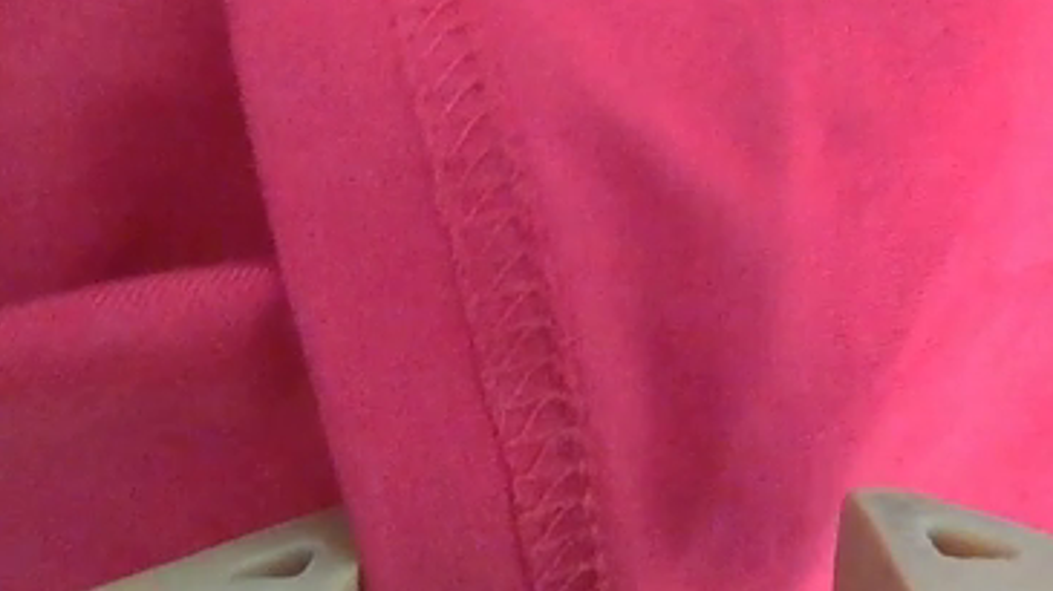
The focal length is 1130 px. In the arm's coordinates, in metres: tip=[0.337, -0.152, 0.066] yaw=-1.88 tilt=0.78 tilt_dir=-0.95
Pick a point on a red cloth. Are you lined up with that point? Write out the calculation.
Red cloth: pixel (566, 12)
Going straight down, the gripper lands at: (612, 544)
Gap right in the picture ≈ 0.000 m
Gap up in the picture ≈ 0.047 m
Picture right, in the arm's axes = (cos(yaw), sin(yaw)) = (cos(-1.88), sin(-1.88)) = (-0.304, -0.953)
Picture up, in the arm's axes = (-sin(yaw), cos(yaw)) = (0.953, -0.304)
Move = gap right · picture right + gap up · picture up = 0.000 · (-0.304, -0.953) + 0.047 · (0.953, -0.304) = (0.045, -0.014) m
New position = tip + move = (0.337, -0.152) + (0.045, -0.014) = (0.382, -0.166) m
Distance to move = √(0.045² + (-0.014)²) = 0.047 m
Lined up (within 0.02 m)? 0.047 ≥ 0.02, so no
